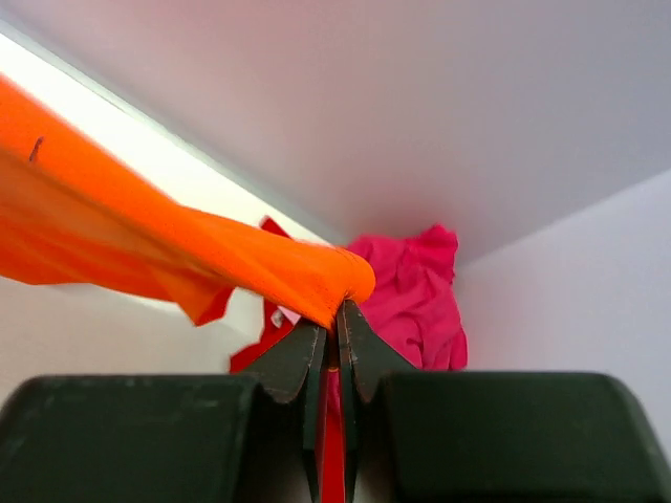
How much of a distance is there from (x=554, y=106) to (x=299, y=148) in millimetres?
342

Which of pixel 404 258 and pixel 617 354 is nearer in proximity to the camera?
pixel 617 354

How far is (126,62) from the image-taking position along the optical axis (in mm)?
585

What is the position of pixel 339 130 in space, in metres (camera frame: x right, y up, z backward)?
(0.010, 0.167, -0.580)

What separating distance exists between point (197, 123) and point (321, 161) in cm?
20.2

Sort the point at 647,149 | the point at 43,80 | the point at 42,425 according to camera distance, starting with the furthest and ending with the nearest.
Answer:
the point at 43,80 → the point at 647,149 → the point at 42,425

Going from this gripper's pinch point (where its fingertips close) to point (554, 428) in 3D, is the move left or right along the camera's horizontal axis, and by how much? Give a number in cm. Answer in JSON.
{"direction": "right", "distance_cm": 1.6}

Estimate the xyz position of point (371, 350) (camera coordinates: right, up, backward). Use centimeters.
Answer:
(0.9, -2.3, -9.3)

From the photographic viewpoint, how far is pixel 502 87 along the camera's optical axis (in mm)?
472

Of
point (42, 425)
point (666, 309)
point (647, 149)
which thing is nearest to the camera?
point (42, 425)

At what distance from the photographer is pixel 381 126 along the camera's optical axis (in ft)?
1.829

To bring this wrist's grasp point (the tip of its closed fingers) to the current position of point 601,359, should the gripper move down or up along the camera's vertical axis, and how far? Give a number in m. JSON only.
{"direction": "down", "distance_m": 0.099}

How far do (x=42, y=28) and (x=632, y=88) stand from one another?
757 mm

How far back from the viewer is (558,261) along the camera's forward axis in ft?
1.857

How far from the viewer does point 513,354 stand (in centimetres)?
55.0

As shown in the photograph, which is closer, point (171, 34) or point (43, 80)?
point (171, 34)

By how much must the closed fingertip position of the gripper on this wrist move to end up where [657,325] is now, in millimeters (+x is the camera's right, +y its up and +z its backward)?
(331, -56, -266)

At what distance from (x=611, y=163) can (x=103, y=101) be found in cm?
71.2

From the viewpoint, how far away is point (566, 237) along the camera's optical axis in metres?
0.575

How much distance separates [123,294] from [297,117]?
0.331 m

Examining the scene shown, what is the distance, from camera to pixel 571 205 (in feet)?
1.880

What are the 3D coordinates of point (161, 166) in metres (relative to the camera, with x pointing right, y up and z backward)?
(-0.258, 0.127, -0.626)

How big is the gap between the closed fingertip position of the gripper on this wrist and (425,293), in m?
0.441

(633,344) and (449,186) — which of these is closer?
(633,344)

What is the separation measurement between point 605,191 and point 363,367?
1.928ft

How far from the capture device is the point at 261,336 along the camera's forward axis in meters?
0.581

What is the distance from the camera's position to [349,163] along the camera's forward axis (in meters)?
0.624
